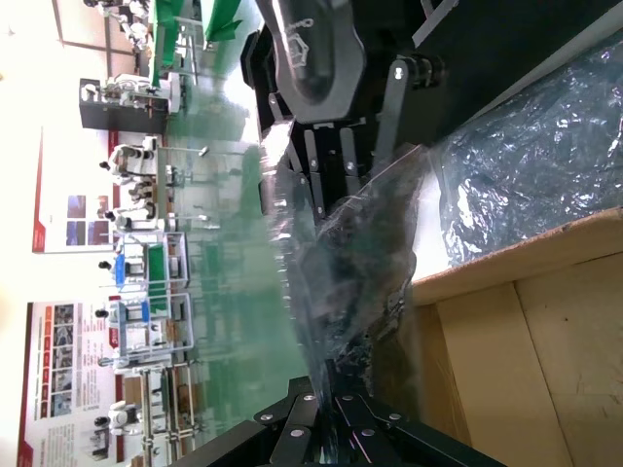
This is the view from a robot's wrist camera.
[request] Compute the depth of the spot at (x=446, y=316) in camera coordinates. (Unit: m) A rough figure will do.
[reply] 0.50 metres.
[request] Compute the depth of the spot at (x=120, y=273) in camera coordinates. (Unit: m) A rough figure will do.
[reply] 5.99 metres.
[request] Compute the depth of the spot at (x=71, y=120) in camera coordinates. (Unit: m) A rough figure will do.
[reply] 6.73 metres.
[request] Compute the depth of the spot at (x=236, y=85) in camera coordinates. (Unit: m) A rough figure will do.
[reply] 3.95 metres.
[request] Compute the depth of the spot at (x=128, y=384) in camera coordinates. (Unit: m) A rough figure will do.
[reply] 5.66 metres.
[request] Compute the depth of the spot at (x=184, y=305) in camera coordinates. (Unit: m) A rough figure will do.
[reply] 6.12 metres.
